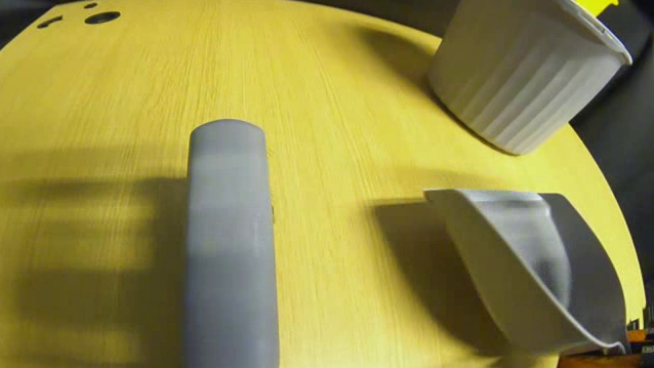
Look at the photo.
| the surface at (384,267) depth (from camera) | 218 millimetres |
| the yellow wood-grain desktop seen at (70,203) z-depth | 167 millimetres |
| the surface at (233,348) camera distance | 87 millimetres |
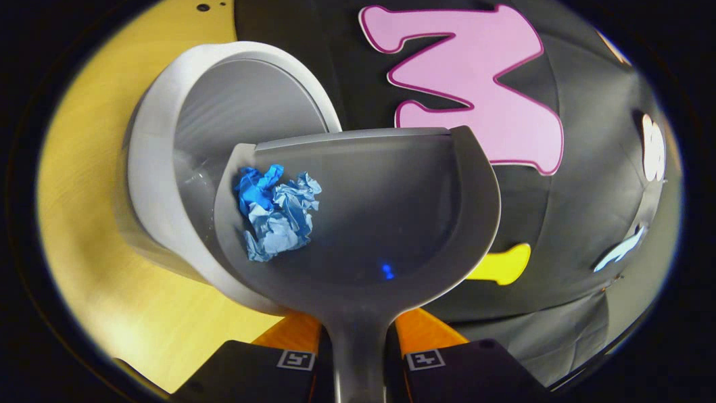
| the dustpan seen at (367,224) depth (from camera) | 172 millimetres |
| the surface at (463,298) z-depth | 532 millimetres |
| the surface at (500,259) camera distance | 404 millimetres |
